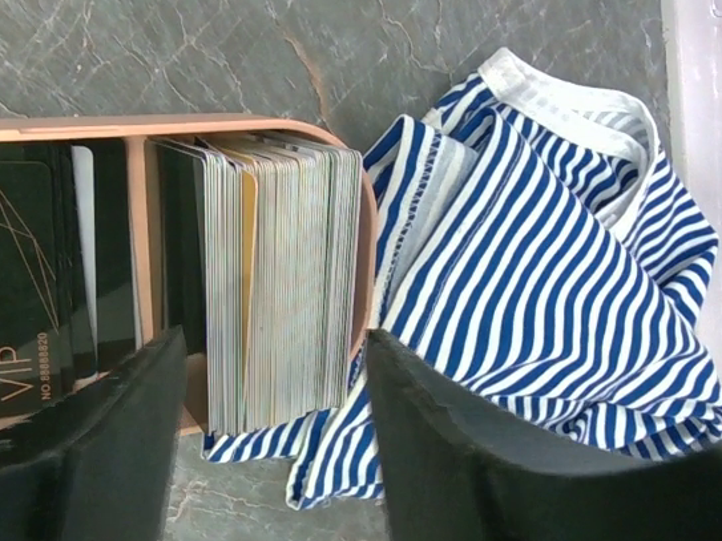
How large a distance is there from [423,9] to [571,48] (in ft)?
0.27

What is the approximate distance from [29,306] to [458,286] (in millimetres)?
160

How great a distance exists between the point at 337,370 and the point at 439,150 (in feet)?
0.29

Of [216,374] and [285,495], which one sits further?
[285,495]

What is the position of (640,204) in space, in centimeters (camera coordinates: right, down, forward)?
(13.2, -3.2, 29.6)

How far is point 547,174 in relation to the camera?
24.4cm

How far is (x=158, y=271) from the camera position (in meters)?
0.19

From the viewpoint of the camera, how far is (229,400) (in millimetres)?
170

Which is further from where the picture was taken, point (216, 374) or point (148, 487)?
point (216, 374)

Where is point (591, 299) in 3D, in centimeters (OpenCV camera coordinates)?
(10.2, 1.3, 27.4)

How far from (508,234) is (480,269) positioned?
0.71 inches

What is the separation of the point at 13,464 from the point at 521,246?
8.70 inches

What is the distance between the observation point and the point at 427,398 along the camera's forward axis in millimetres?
97

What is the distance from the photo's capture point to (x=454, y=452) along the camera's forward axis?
7.3 centimetres

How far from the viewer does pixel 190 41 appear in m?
0.19

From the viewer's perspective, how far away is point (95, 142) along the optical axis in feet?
0.57

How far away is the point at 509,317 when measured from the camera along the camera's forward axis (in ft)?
0.83

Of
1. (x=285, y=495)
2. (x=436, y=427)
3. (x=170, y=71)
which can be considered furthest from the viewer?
(x=285, y=495)

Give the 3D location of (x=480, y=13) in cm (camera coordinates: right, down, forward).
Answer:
(4.8, -10.5, 24.4)

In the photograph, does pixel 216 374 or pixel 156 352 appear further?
pixel 216 374

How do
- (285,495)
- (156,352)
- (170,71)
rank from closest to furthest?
1. (156,352)
2. (170,71)
3. (285,495)

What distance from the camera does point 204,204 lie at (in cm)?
14.8

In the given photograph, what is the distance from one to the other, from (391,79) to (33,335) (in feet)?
0.54
